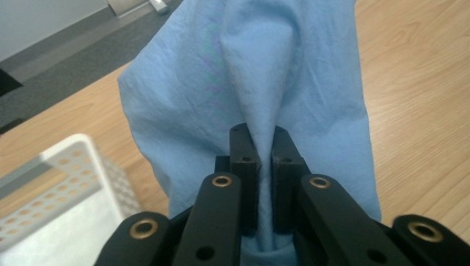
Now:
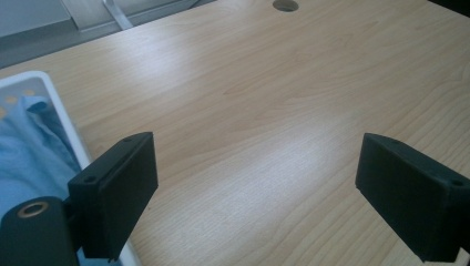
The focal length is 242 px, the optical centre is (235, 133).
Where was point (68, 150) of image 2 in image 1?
hidden
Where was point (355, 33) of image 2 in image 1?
[423, 21]
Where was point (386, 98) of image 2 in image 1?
[462, 116]
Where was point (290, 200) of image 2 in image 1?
hidden
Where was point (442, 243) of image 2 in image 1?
on the gripper
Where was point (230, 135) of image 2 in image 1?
hidden
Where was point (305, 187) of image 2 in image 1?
hidden
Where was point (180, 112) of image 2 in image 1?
hidden
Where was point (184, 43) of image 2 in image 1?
hidden
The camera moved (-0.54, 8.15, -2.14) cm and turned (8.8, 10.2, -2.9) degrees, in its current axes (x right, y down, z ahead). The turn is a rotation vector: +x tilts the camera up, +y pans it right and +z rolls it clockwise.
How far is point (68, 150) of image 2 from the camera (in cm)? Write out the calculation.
In image 1: hidden, so can't triangulate
Depth by eye ≈ 20.6 cm
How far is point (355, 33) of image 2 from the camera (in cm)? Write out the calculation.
In image 1: (423, 21)
Lens distortion: small
With the camera's turn undone = (423, 21) rotated by (-8.8, -10.2, 2.9) degrees = (358, 80)
Parallax in y = 80 - 33 = 47 px
Pixels from centre = 80 - 133 = -53 px
Depth = (focal length · move down - pixels from centre · move ahead) / parallax = (242 · 8.15 - (-53) · (-2.14)) / 47 = (1972.3 - 113.42) / 47 = 1858.88 / 47 = 39.6 cm
